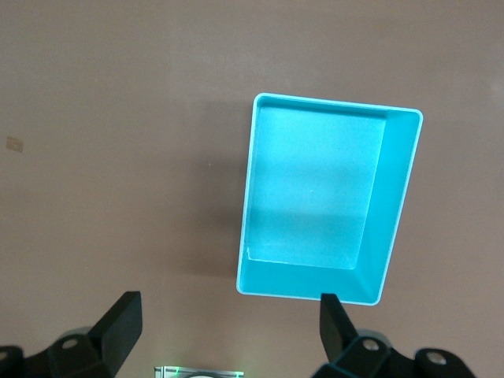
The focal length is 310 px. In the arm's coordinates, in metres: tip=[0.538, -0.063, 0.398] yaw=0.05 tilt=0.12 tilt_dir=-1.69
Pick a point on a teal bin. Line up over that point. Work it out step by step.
Teal bin: at (331, 161)
Spot straight below the gripper: (248, 184)
Gap right in the image: about 0.147 m
Gap up in the image: about 0.019 m
Image right, in the arm's axes = (cos(yaw), sin(yaw)) = (cos(0.05), sin(0.05)) = (0.999, 0.050)
Image up, in the arm's axes = (-sin(yaw), cos(yaw)) = (-0.050, 0.999)
Move = gap right * image right + gap up * image up = 0.147 * (0.999, 0.050) + 0.019 * (-0.050, 0.999) = (0.146, 0.026) m
New position = tip + move = (0.538, -0.063) + (0.146, 0.026) = (0.684, -0.037) m
Distance to move = sqrt(0.146^2 + 0.026^2) = 0.148 m
Lined up before moving (within 0.02 m)? 0.148 >= 0.02, so no
